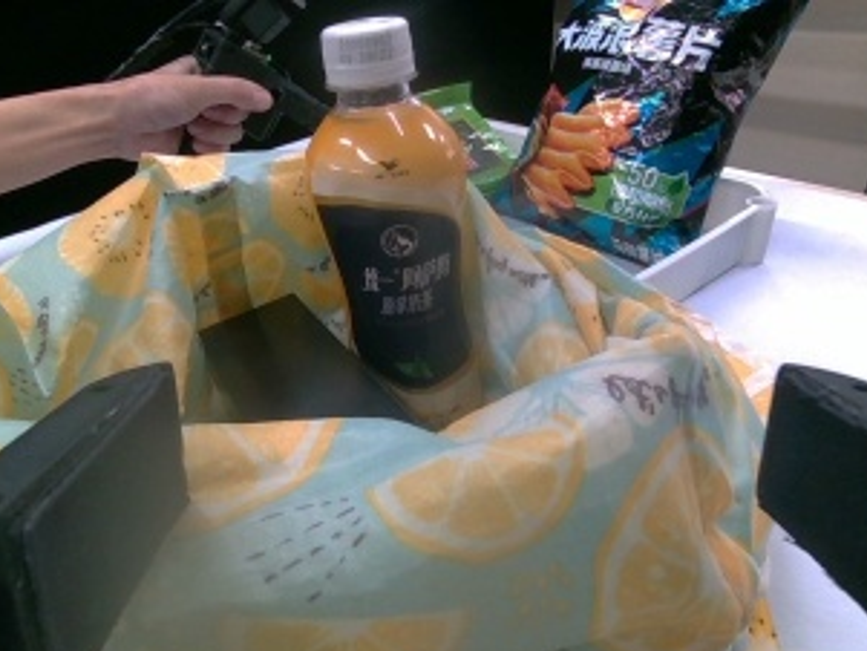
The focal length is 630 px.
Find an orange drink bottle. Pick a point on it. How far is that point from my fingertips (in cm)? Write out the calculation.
Where the fingertips would meet: at (463, 381), depth ≈ 11.2 cm
Orange drink bottle: at (387, 200), depth ≈ 21.4 cm
Ahead = object depth − fingertip depth = 21.4 − 11.2 = 10.2 cm
Right of the fingertips ≈ -1.8 cm
Down from the fingertips ≈ -5.6 cm
Distance = √(ahead² + right² + down²) = √(10.2² + (-1.8)² + (-5.6)²) = 11.8 cm
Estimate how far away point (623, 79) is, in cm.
35.1
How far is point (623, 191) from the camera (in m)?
0.354
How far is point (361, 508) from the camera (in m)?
0.095
